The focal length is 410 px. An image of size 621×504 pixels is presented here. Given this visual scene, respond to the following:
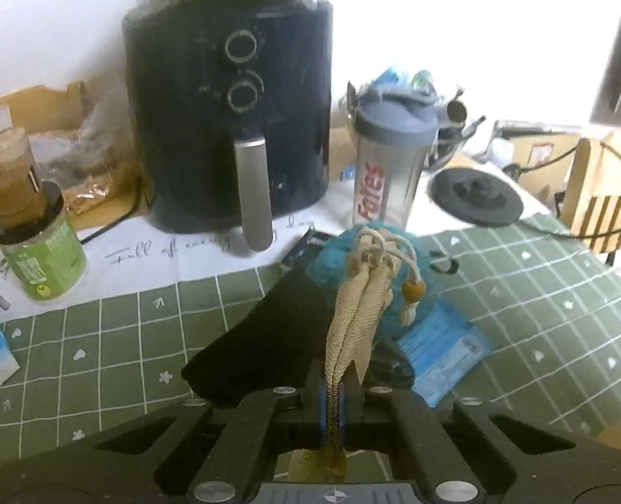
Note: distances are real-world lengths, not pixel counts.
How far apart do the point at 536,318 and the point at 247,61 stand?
1.353 feet

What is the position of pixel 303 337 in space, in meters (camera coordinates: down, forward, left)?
(0.060, 0.286, 0.005)

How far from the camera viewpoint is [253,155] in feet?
1.265

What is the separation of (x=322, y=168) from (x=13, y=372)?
0.439 metres

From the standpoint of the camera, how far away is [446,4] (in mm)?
697

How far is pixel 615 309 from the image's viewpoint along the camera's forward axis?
420mm

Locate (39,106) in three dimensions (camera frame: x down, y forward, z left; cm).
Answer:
(-27.2, 59.6, 49.7)

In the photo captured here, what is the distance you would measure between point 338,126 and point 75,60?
503 mm

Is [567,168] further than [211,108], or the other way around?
[567,168]

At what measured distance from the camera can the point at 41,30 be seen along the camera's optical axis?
20.68 inches

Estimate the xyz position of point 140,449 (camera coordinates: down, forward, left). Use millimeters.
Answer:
(40, 72, 36)

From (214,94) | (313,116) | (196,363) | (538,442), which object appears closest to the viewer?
(538,442)

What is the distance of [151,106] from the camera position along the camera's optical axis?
1.257 ft

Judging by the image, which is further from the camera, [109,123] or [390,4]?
[390,4]

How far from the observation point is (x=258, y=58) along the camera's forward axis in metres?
0.364

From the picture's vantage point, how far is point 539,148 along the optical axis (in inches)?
37.34

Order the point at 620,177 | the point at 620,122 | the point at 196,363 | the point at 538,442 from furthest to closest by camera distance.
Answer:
the point at 620,122, the point at 620,177, the point at 196,363, the point at 538,442

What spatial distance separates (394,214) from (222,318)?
0.224 metres

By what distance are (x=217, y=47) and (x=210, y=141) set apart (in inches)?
3.94

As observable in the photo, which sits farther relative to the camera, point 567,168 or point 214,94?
point 567,168

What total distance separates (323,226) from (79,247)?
0.302 metres

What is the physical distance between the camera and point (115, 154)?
0.565 m

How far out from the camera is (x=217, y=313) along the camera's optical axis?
41.0cm
